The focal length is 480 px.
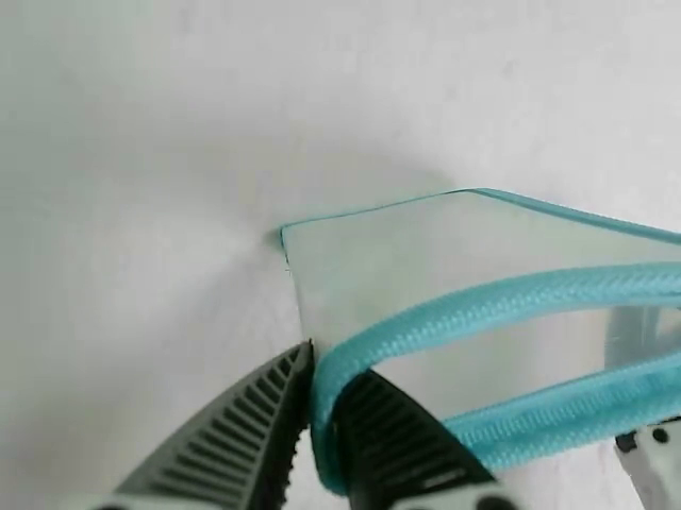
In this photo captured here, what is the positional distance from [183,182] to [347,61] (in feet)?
0.417

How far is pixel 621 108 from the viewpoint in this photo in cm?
30.9

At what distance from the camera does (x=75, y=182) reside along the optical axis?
29.0 centimetres

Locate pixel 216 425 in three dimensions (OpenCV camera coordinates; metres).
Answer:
(-0.026, 0.035, 0.101)

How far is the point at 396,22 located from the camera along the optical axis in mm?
307

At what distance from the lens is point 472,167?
30.1cm

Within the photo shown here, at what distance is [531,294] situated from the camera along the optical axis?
0.108m

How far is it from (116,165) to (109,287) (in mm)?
74

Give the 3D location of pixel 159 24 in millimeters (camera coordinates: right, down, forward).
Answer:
(-114, -146, 301)

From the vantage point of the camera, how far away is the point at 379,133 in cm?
30.0

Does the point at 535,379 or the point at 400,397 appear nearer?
the point at 400,397

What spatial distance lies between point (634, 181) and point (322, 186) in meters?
0.198

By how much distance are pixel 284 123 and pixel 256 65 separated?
4.1cm

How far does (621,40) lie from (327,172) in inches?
8.30

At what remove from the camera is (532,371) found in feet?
0.916

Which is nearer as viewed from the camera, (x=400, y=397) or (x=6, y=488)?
(x=400, y=397)

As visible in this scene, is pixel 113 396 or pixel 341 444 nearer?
pixel 341 444

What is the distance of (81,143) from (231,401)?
9.77 inches

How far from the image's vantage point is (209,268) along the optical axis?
0.946ft

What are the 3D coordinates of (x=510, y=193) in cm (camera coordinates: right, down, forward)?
(10.5, -4.0, 29.9)

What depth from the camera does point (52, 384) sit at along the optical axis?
27.9 cm
